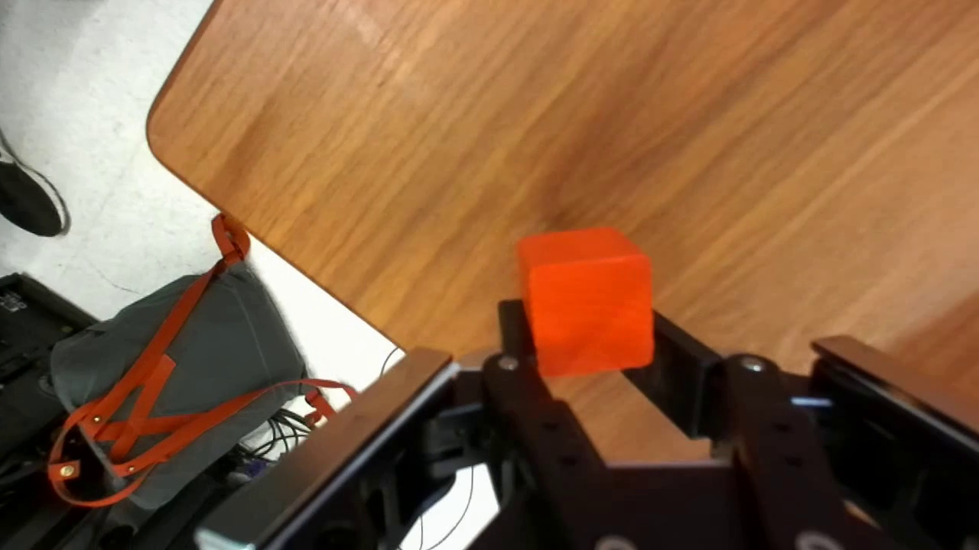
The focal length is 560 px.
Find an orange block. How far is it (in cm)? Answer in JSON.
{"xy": [586, 270], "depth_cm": 13.7}
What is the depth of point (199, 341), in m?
0.886
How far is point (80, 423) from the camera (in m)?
0.752
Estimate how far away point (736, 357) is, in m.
0.128
